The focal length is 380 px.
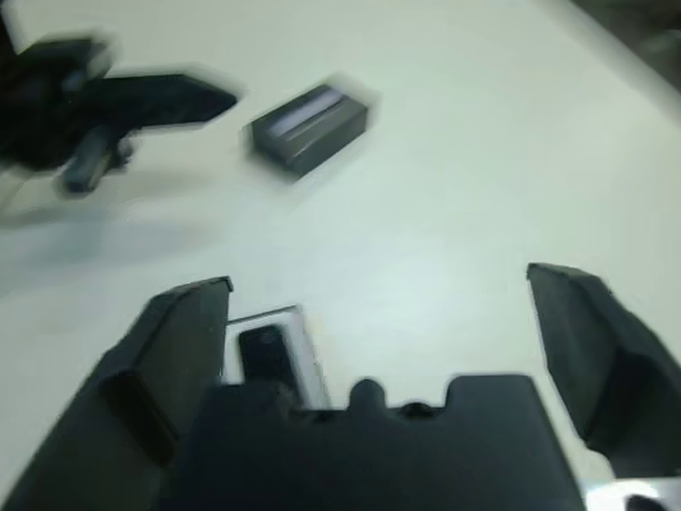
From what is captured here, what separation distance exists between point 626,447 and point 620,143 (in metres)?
0.453

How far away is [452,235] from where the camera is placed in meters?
0.304

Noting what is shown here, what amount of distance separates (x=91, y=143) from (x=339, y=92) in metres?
0.210

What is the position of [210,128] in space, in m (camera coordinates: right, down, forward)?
(-0.113, -0.110, 0.359)

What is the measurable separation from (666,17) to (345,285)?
413.5 centimetres

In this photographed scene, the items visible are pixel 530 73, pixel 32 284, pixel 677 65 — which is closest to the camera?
pixel 32 284

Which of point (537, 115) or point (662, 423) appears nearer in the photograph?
point (662, 423)

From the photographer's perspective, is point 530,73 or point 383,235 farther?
point 530,73

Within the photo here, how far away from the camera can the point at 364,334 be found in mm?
243

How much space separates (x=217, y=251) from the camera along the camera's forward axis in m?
0.275

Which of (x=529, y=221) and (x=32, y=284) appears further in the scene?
(x=529, y=221)

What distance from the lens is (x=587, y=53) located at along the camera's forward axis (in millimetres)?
531

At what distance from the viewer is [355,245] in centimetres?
29.0

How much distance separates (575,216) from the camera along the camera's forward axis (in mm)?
330

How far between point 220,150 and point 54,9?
1.012 feet

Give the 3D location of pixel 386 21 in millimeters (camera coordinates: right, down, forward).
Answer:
(62, -307, 528)

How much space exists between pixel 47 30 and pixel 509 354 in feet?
1.804

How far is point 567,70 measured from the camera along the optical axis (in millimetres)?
494

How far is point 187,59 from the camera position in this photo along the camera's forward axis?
425mm

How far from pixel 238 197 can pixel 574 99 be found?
41.6cm

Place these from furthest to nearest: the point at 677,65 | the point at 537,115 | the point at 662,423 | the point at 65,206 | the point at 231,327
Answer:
the point at 677,65 > the point at 537,115 > the point at 65,206 > the point at 231,327 > the point at 662,423

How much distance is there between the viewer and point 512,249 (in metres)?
0.300

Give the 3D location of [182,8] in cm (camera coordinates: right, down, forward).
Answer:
(-18.4, -28.9, 49.3)
